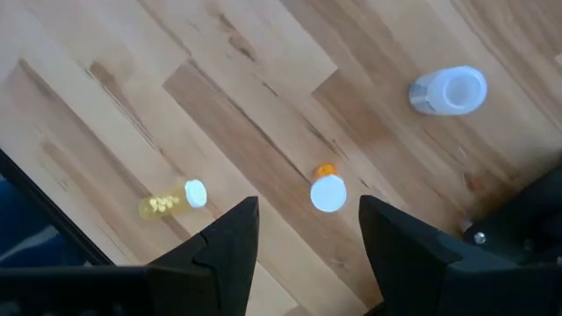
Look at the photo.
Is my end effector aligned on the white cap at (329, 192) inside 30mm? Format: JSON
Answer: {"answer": false}
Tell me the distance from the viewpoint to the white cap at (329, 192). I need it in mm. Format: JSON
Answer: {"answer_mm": 209}
